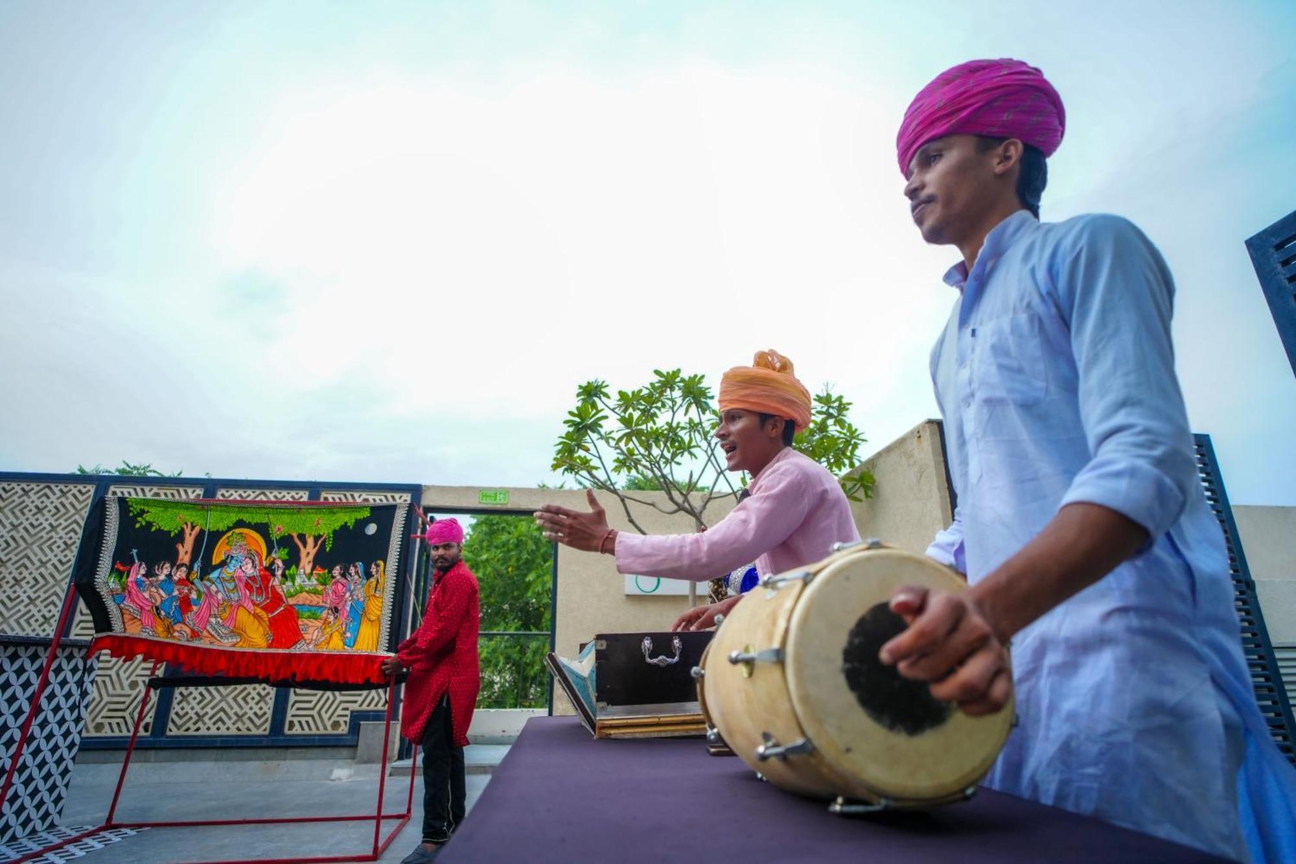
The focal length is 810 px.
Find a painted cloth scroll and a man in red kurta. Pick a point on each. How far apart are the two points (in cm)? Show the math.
Painted cloth scroll: at (245, 585), depth ≈ 353.5 cm
Man in red kurta: at (442, 685), depth ≈ 340.2 cm
Gap in the image plane ≈ 97.5 cm
Depth gap = 353.5 − 340.2 = 13.3 cm
Distance = √(gap in the image plane² + depth gap²) = √(97.5² + 13.3²) = 98.4 cm
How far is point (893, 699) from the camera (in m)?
1.11
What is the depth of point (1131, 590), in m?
1.14
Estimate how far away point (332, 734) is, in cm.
519.1
